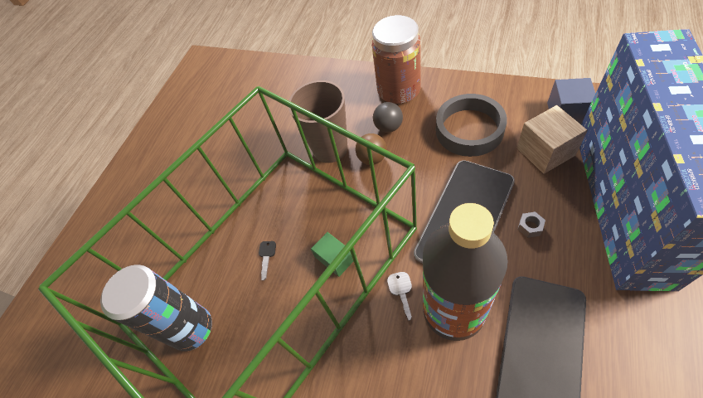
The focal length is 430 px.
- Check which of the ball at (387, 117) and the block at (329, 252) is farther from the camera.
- Looks like the ball.
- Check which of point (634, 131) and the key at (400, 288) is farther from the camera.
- Looks like the key at (400, 288).
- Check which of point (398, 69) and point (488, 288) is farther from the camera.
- Looks like point (398, 69).
